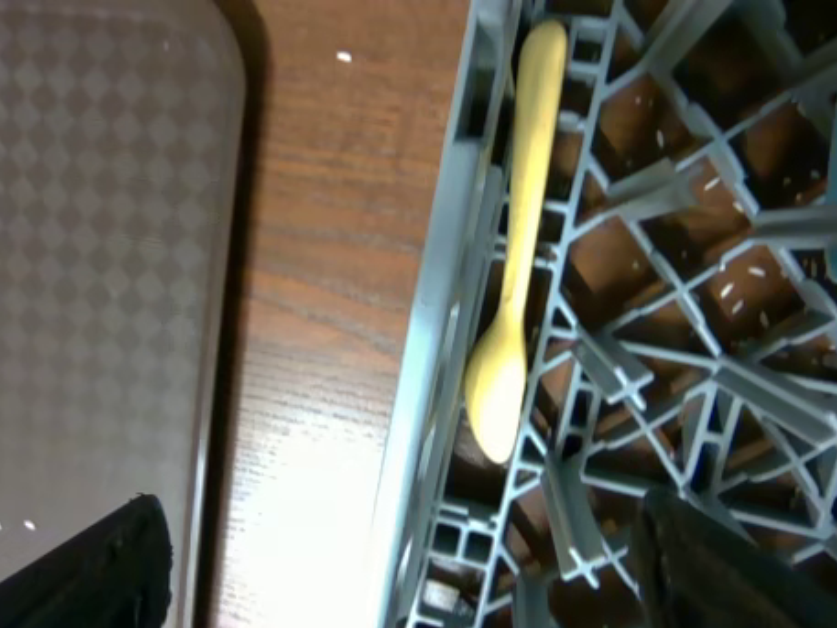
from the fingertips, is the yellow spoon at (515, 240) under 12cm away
No.
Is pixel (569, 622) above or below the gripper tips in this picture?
Below.
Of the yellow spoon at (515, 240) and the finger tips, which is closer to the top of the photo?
The yellow spoon at (515, 240).
